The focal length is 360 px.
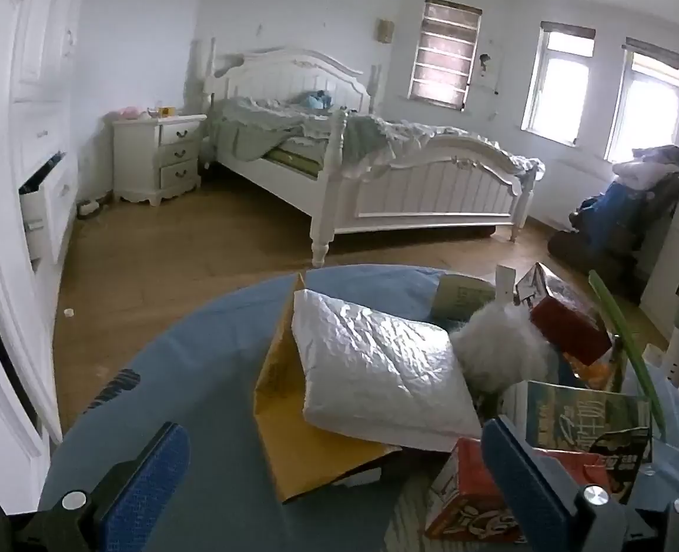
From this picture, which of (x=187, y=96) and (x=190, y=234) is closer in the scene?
(x=190, y=234)

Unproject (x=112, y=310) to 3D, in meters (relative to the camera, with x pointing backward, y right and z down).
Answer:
(-1.126, -0.823, 0.103)

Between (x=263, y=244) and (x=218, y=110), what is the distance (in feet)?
5.571

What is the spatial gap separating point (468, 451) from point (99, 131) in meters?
2.650

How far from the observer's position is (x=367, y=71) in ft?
11.672

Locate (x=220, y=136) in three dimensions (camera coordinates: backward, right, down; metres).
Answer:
(-2.589, -0.914, -1.113)

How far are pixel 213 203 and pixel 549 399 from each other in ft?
7.934

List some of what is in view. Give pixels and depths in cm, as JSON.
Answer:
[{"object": "red box", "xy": [568, 323], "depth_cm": 23.4}, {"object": "white padded mailer", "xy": [380, 377], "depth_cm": 16.5}, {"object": "white fluffy wad", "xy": [503, 352], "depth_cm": 19.9}, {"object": "green-printed packet", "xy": [579, 418], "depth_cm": 16.3}, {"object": "red carton", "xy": [468, 503], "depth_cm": 12.3}, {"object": "blue tabletop", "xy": [203, 352], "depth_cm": 23.0}]

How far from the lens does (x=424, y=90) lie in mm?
3802

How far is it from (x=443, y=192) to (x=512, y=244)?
40.18 inches

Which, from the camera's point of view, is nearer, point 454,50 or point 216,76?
point 216,76

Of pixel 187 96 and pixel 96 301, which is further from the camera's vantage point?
pixel 187 96

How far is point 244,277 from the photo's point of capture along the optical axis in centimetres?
147.0

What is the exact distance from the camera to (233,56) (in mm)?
2736

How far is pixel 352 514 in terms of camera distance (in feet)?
0.483

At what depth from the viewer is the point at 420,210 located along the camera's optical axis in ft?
6.309

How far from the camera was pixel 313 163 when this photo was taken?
64.35 inches

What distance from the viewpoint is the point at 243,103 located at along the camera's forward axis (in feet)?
8.734
